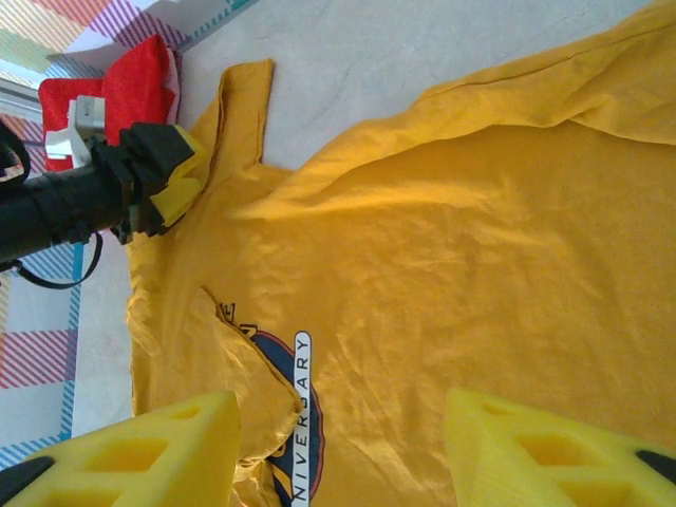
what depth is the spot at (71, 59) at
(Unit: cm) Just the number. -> 57.7
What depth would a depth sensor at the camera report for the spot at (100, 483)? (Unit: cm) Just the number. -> 5.8
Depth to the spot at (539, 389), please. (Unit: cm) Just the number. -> 21.6
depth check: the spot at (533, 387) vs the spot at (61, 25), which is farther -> spot at (61, 25)
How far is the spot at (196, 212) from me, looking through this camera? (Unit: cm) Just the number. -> 44.0
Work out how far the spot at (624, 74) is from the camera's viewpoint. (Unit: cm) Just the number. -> 19.1
